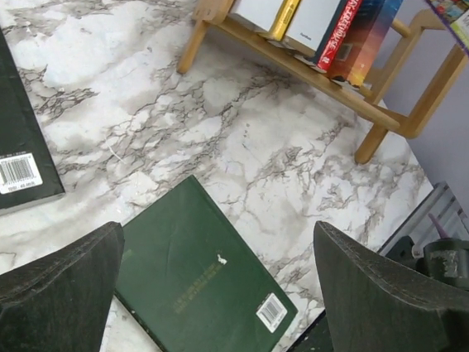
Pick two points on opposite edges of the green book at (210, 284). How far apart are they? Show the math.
True span ≈ 15.1 cm
Opposite edges: (148, 333), (252, 252)
Span in the image = √((252 − 148)² + (333 − 252)²) = 132 px
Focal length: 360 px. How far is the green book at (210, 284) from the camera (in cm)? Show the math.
Distance from the camera = focal length × true span / span in the image = 360 × 15.1 / 132 = 41.2 cm
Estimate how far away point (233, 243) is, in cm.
42.7
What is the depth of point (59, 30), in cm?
40.7
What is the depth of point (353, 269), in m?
0.100
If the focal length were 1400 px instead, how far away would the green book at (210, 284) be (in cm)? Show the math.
Distance from the camera = focal length × true span / span in the image = 1400 × 15.1 / 132 = 160.2 cm
